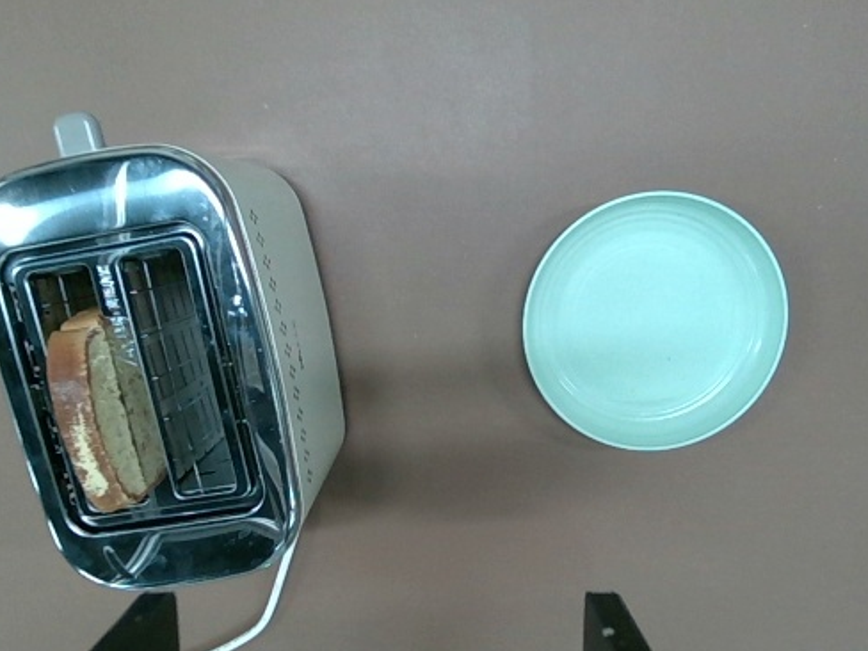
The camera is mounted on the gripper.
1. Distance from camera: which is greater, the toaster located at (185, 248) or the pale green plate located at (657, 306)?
pale green plate
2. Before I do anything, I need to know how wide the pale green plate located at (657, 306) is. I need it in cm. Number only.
19.8
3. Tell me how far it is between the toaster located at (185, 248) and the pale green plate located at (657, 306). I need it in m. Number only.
0.351
